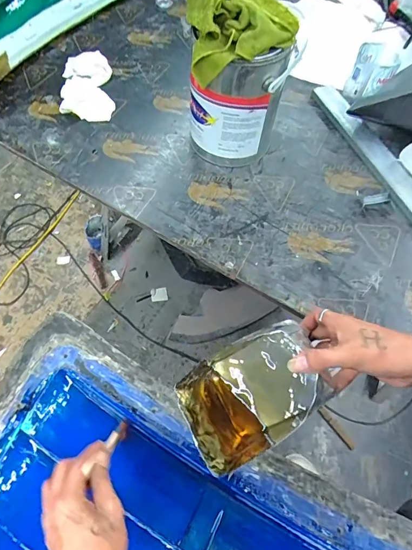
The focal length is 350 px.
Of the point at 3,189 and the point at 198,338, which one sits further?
the point at 3,189

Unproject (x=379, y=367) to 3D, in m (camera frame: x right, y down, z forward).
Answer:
(0.168, 0.089, 0.352)

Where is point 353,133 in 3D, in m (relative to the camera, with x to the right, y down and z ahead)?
(0.299, -0.289, 0.710)

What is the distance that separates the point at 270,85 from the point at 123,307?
1.097 m

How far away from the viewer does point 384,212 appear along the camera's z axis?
626 millimetres

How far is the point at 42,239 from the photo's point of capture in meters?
1.572

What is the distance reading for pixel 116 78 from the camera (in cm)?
78.8

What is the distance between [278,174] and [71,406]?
525 millimetres

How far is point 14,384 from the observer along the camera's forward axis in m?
0.526

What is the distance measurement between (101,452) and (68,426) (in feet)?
0.400

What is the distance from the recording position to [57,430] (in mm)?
510

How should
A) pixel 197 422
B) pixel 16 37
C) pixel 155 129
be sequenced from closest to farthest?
1. pixel 197 422
2. pixel 155 129
3. pixel 16 37

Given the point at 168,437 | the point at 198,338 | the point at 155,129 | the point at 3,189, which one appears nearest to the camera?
the point at 168,437

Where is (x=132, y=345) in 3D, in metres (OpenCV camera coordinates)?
(-0.285, 0.269, 1.370)

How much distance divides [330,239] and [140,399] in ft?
1.317

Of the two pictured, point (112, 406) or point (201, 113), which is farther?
point (201, 113)

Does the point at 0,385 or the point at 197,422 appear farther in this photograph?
the point at 0,385

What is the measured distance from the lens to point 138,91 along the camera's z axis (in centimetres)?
77.4

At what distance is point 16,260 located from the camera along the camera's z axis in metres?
1.515

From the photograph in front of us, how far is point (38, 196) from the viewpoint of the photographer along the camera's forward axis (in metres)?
1.698

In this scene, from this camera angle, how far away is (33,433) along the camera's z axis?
1.618 ft

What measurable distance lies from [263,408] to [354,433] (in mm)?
954

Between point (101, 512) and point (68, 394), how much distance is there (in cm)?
19.7
